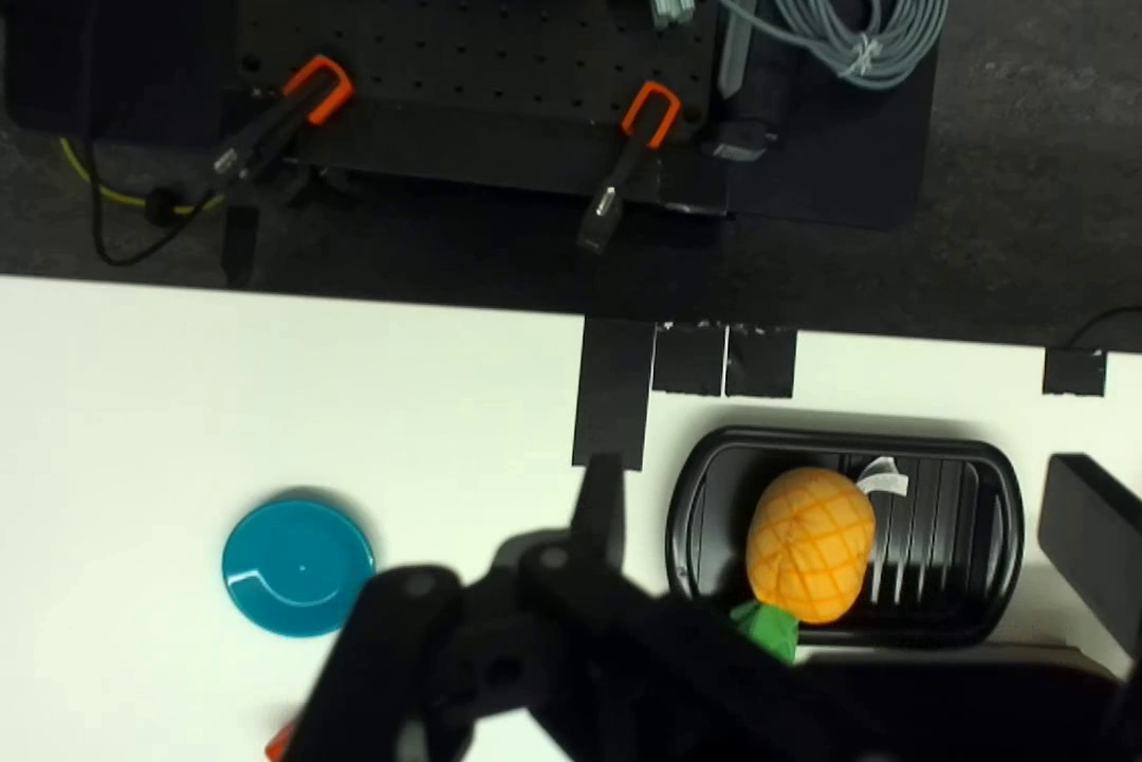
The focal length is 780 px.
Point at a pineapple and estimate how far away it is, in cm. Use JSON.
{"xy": [809, 545], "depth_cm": 48.1}
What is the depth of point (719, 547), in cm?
55.8
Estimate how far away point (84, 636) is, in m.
0.530
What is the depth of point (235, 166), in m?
0.487
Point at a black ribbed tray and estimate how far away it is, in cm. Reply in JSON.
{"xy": [1005, 528], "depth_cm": 55.5}
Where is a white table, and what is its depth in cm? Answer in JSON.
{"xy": [444, 413], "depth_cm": 53.8}
